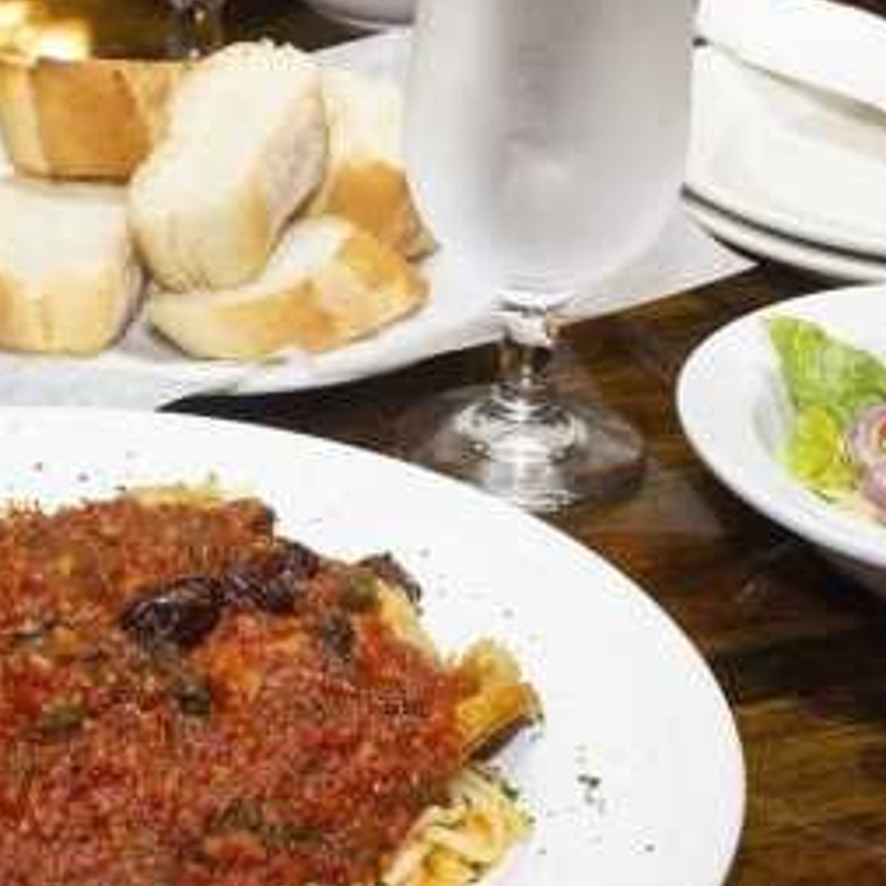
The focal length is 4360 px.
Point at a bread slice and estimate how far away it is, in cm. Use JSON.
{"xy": [295, 299], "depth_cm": 114.9}
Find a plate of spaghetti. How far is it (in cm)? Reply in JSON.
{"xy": [47, 747], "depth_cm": 93.2}
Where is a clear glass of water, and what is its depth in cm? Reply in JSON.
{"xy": [548, 85], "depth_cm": 106.4}
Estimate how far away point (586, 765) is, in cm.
94.9
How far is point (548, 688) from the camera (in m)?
0.977
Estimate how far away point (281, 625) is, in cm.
97.1
